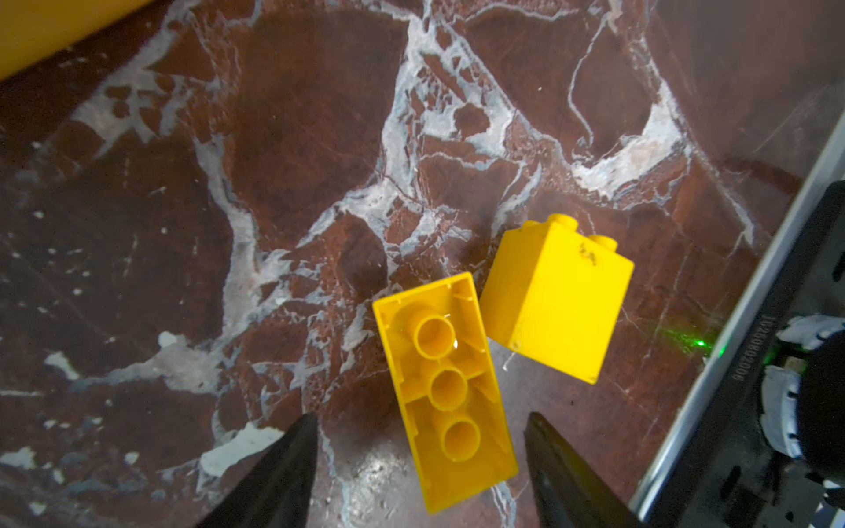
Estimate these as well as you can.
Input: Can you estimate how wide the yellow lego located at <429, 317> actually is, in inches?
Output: 1.2 in
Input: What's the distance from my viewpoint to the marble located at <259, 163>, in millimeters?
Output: 102 mm
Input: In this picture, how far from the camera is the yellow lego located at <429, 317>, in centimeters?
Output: 9.1 cm
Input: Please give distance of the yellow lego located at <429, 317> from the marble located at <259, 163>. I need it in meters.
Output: 0.076 m
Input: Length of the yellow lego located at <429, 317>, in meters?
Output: 0.062 m
